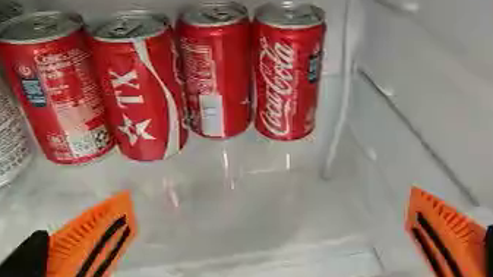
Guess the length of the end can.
11.3 cm
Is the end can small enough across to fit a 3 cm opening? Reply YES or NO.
NO
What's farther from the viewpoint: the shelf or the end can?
the shelf
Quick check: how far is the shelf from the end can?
25.3 cm
